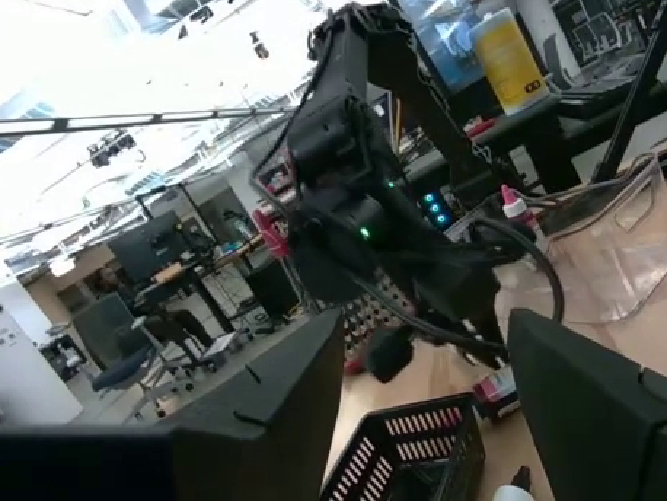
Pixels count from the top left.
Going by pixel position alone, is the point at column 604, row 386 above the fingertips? No.
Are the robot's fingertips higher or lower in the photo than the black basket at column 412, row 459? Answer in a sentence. In the photo, the robot's fingertips appear higher than the black basket at column 412, row 459.
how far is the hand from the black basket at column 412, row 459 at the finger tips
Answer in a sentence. Measured at the fingertips, my distance to the black basket at column 412, row 459 is 337mm.
